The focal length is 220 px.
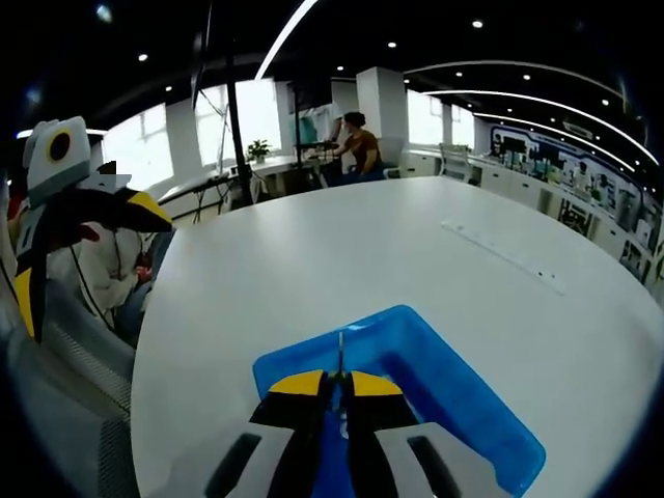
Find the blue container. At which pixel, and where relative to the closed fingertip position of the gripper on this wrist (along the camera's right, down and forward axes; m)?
(457, 410), offset (0.081, 0.039, -0.015)

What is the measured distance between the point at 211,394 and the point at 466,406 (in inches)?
8.02

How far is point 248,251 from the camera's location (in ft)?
1.22

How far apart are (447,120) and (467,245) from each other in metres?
6.04

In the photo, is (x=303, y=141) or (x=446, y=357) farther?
(x=303, y=141)

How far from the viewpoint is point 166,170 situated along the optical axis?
9.142 feet

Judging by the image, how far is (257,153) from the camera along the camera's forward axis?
2.51m

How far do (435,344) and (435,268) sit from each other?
0.610 ft

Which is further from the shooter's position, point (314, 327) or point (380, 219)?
point (380, 219)

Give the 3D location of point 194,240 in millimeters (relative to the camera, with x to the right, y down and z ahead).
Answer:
(-341, -62, 449)

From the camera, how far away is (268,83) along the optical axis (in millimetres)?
2790

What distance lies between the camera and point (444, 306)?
0.746 feet

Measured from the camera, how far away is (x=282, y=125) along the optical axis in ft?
11.04

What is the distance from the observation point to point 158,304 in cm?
25.2

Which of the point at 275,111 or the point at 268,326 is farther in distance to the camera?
the point at 275,111

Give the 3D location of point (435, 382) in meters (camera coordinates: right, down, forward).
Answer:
(0.074, 0.086, 0.132)

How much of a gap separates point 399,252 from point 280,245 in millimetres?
206

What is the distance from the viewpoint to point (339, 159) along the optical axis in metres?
2.16
